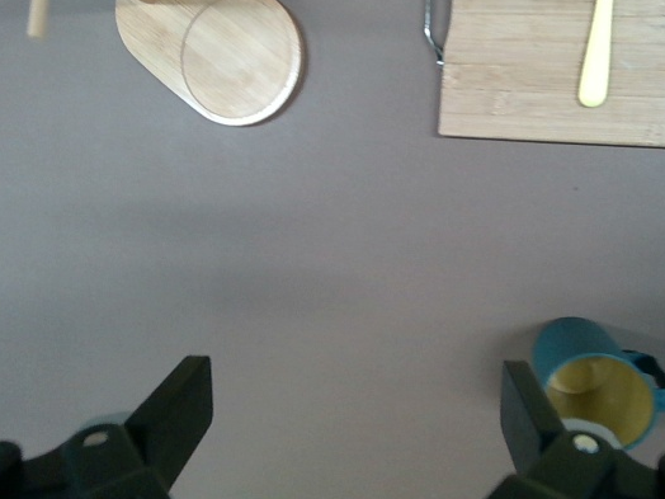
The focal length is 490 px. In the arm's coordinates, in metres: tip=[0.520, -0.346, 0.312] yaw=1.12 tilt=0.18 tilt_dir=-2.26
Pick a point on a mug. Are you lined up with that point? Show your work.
Mug: pixel (597, 382)
Spot straight below the gripper: (434, 248)
Error right in the picture: about 0.150 m
Error up in the picture: about -0.123 m
Picture right, in the arm's axes = (cos(yaw), sin(yaw)) = (cos(1.12), sin(1.12)) = (0.436, 0.900)
Picture up, in the arm's axes = (-sin(yaw), cos(yaw)) = (-0.900, 0.436)
Move = error right * picture right + error up * picture up = 0.150 * (0.436, 0.900) + (-0.123) * (-0.900, 0.436) = (0.176, 0.081) m
Target = tip + move = (0.520, -0.346) + (0.176, 0.081) = (0.696, -0.265) m
Distance to move = sqrt(0.176^2 + 0.081^2) = 0.194 m
Lined up (within 0.02 m)? 0.194 >= 0.02, so no
